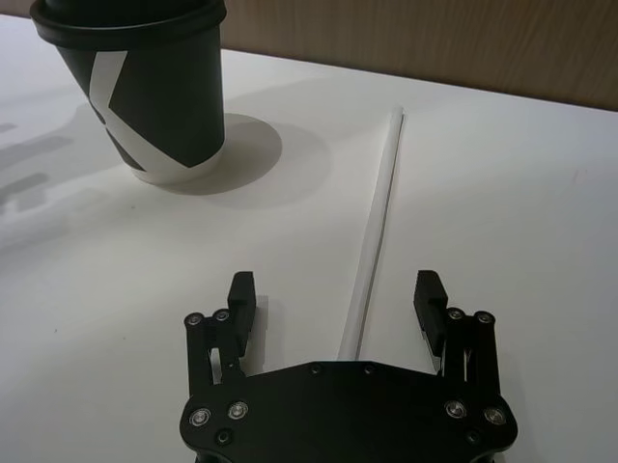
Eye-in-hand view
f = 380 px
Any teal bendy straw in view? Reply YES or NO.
NO

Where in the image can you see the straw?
x=375, y=218

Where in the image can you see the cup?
x=145, y=93

